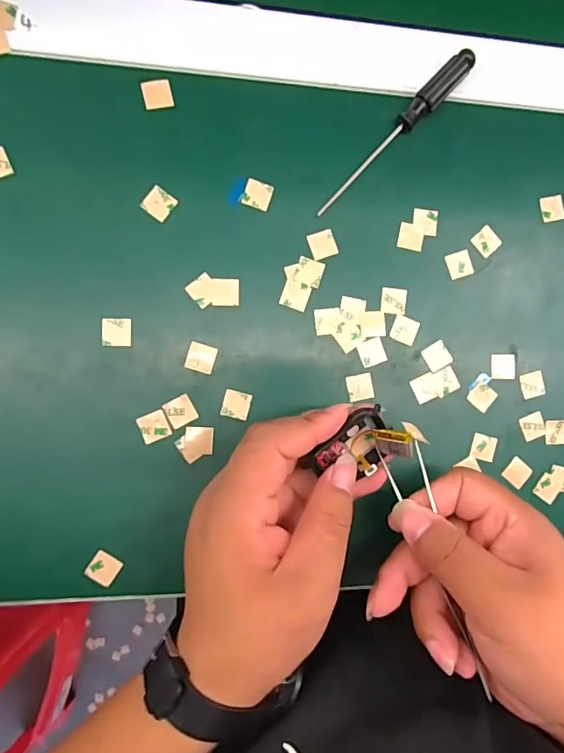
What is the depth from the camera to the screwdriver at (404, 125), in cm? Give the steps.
Edge pixels: (473, 52), (316, 216)
Physical span across the view ≈ 13.4 cm
Apparent span = √((473 − 316)² + (216 − 52)²) = 227 px
Focal length ≈ 490 px
Depth = focal length × physical span / apparent span = 490 × 13.4 / 227 = 28.9 cm
